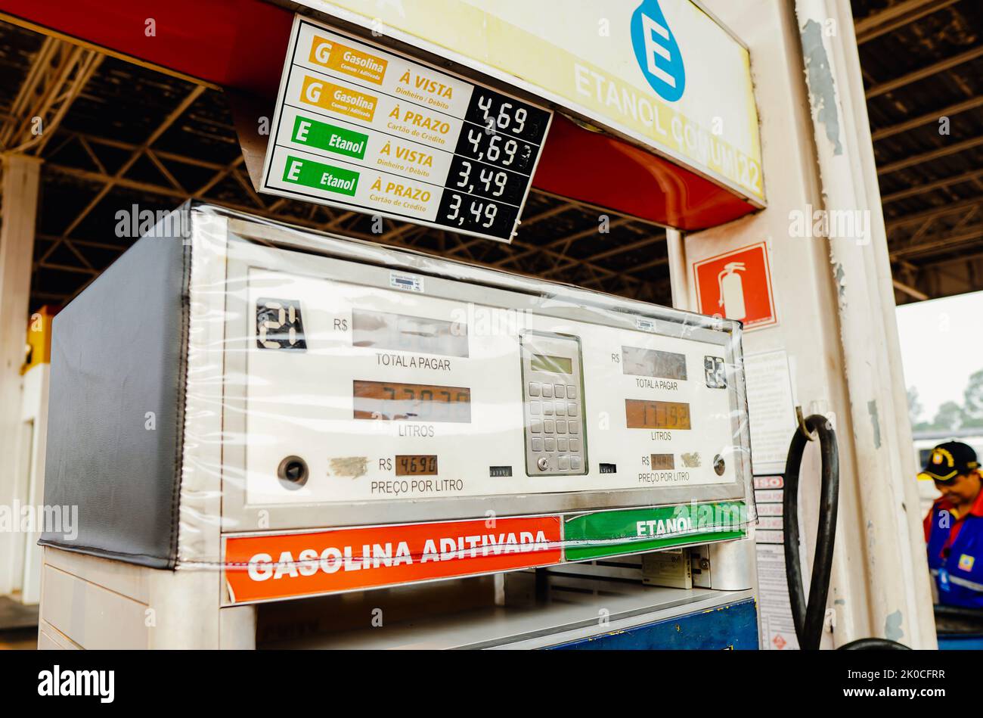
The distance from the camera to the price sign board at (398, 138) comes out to 6 ft.
